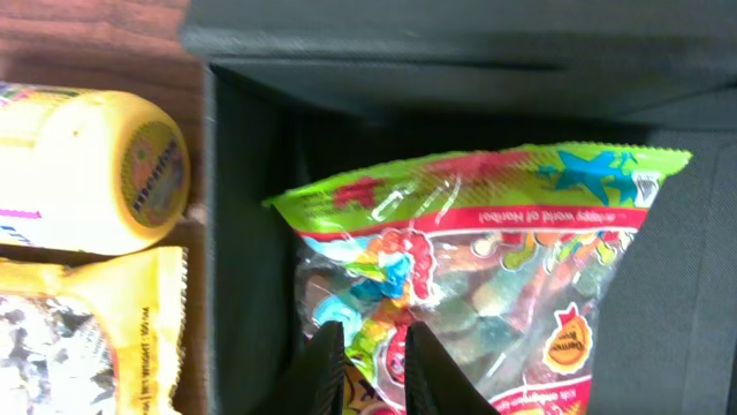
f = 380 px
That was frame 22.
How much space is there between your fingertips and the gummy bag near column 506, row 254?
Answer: 6.3 centimeters
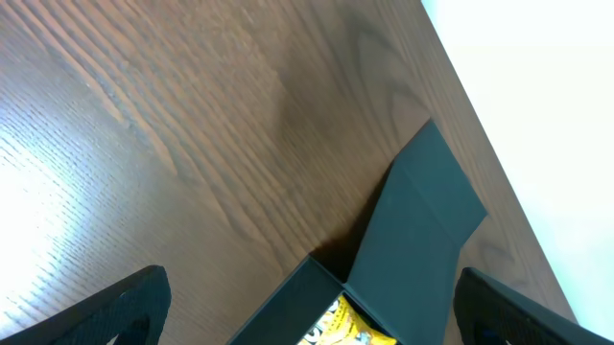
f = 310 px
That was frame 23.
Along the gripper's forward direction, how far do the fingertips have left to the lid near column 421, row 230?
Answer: 26.6 centimeters
